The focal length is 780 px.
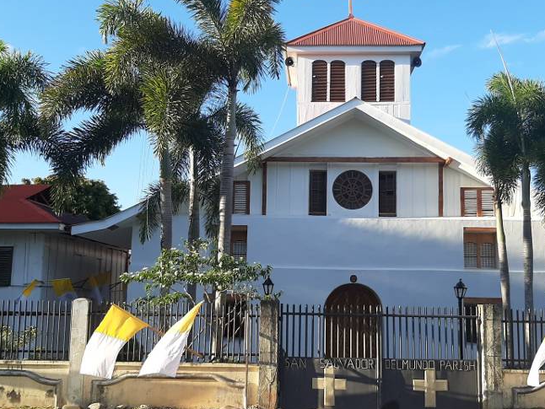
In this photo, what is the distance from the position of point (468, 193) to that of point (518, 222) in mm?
1581

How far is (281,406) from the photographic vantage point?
13.6 m

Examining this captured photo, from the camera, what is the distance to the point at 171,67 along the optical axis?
17.0 metres

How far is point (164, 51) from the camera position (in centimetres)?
1715

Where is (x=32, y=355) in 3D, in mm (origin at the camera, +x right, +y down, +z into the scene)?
(-4384, 2762, 14398)

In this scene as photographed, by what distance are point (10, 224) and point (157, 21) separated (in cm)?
871

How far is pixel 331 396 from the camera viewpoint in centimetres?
1374

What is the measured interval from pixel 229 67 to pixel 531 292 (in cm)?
913

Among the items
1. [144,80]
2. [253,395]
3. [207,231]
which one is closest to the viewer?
[253,395]

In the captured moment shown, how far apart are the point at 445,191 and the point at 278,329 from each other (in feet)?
32.1

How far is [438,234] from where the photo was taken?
2124cm

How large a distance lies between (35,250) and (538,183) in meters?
14.3

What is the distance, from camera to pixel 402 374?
45.4ft

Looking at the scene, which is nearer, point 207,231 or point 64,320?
point 64,320

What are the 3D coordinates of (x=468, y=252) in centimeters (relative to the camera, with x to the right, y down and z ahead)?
(546, 134, 2153)

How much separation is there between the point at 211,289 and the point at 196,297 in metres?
0.56

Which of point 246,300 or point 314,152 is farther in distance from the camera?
point 314,152

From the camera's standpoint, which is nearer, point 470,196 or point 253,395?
point 253,395

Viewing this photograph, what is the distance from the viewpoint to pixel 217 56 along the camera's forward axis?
57.1 feet

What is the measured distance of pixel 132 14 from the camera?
17.0m

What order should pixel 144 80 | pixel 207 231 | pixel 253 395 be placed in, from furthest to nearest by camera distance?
pixel 207 231, pixel 144 80, pixel 253 395

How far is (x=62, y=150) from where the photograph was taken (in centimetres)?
1851

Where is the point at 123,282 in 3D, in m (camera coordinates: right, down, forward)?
(-3.09, 1.61, 16.32)
